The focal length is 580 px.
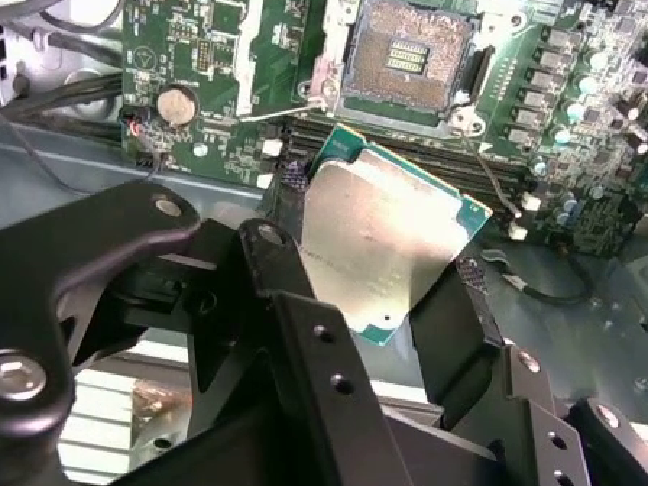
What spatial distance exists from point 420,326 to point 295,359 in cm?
8.0

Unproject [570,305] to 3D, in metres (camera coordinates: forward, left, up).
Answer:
(0.307, -0.134, -0.034)

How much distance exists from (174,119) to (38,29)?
86 millimetres

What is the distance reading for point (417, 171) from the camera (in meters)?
0.150

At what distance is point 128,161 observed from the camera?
1.085 feet

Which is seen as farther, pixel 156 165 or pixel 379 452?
pixel 156 165

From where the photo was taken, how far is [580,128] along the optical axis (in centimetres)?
31.1

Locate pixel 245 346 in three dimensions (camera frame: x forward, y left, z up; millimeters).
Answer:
(98, 13, -18)

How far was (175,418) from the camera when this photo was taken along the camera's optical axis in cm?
45.5

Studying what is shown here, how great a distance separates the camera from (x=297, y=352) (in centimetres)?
8.3

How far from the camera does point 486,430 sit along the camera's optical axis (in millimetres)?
106

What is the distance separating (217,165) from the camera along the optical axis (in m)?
0.332

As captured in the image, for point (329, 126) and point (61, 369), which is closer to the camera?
point (61, 369)

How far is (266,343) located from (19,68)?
0.301m

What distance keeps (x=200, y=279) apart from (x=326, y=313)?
0.093ft

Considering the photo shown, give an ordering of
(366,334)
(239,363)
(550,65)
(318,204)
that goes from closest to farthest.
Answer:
1. (239,363)
2. (318,204)
3. (366,334)
4. (550,65)

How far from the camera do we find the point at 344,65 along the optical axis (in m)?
0.296

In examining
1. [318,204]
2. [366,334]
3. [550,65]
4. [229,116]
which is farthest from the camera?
[229,116]

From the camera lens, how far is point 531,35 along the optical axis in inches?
11.32

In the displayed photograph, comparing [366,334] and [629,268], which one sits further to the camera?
[629,268]

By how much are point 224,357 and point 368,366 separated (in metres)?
0.133

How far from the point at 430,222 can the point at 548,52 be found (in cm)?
18.7

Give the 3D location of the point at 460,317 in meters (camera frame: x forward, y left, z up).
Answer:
(0.141, -0.034, -0.018)
